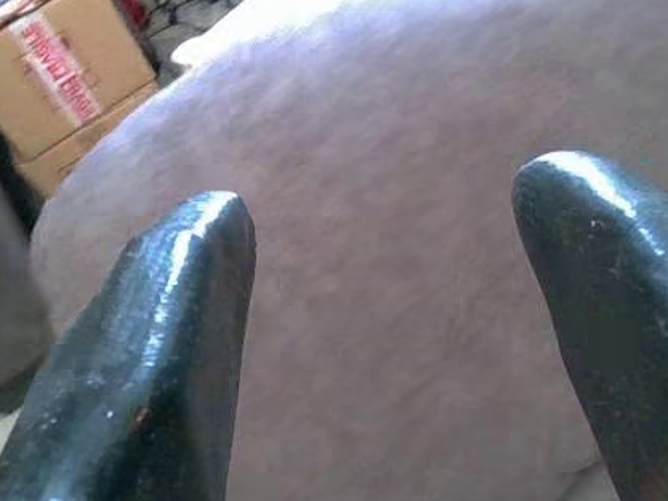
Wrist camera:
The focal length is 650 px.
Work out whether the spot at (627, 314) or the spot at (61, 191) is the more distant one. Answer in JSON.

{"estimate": "spot at (61, 191)"}

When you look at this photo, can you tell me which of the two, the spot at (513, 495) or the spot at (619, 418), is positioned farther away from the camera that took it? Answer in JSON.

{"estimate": "spot at (513, 495)"}

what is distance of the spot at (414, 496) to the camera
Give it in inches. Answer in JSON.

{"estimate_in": 9.7}

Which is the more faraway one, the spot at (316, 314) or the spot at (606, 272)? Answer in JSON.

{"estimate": "spot at (316, 314)"}

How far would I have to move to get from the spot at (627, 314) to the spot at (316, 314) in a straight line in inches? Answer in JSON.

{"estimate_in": 7.3}

